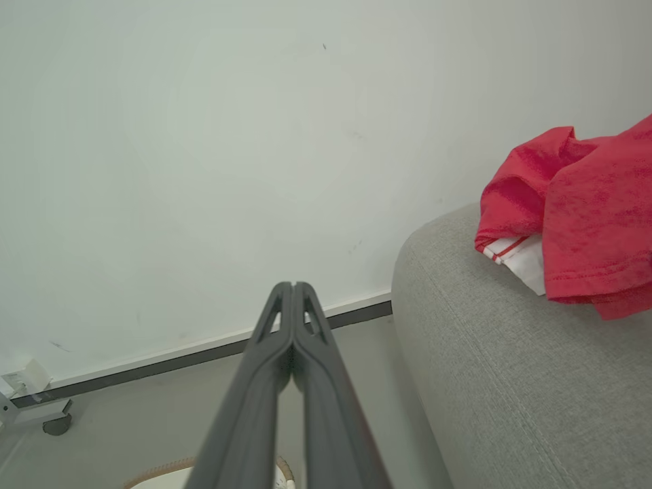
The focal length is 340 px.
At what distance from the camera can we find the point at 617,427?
188 millimetres

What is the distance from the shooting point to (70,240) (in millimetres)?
685

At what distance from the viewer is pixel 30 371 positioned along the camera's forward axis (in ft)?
2.613

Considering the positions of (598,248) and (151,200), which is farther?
(151,200)

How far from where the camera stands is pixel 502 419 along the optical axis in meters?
0.239

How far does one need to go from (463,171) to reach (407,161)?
0.116 m

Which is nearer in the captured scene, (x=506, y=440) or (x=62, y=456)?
(x=506, y=440)

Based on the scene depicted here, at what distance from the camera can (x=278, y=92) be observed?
0.602 m

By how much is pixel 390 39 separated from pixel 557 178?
1.468 feet

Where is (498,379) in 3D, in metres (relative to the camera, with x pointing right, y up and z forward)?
(0.132, -0.104, 0.257)

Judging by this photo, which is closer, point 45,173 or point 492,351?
point 492,351

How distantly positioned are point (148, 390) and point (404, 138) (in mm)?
874

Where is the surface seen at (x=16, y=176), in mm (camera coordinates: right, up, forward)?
(-632, 143, 620)

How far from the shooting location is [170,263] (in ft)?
2.385

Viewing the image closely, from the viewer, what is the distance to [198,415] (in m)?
0.706

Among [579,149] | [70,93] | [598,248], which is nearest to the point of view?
[598,248]

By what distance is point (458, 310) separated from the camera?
0.328 meters

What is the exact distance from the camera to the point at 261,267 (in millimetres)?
749

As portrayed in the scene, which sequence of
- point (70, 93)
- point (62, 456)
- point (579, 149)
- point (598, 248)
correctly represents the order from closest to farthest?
point (598, 248) < point (579, 149) < point (70, 93) < point (62, 456)

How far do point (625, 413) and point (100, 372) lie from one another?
3.500ft

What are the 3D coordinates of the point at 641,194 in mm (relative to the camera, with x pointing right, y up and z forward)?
(187, 30, 206)

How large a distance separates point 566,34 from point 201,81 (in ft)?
2.053

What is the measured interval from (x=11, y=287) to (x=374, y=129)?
3.006ft
